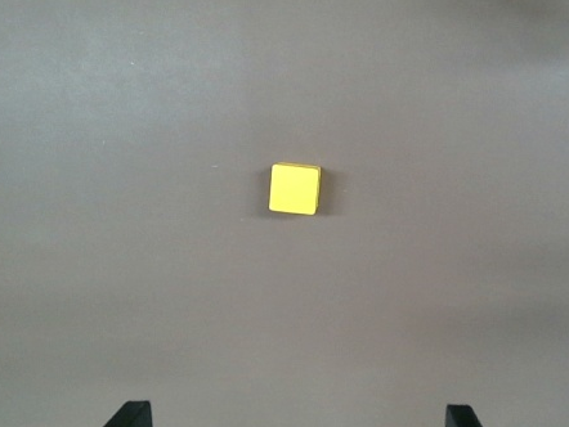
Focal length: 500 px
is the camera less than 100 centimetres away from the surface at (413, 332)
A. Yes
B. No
A.

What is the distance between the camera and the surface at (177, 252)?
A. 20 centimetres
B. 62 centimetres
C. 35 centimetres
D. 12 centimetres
B.

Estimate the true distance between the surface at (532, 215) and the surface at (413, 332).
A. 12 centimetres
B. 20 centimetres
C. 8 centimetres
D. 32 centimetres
B.

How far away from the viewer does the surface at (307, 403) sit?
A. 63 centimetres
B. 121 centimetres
A.

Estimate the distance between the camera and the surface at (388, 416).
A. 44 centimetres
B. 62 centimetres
B.

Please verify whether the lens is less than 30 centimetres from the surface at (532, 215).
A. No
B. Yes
A.

